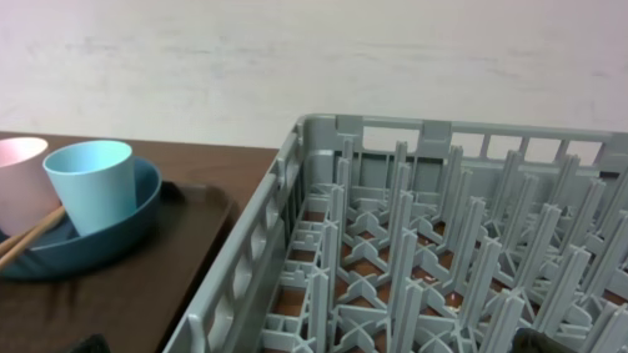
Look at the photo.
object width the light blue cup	6.9 cm
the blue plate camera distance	33.7 cm
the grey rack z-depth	33.7 cm
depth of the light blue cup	36.1 cm
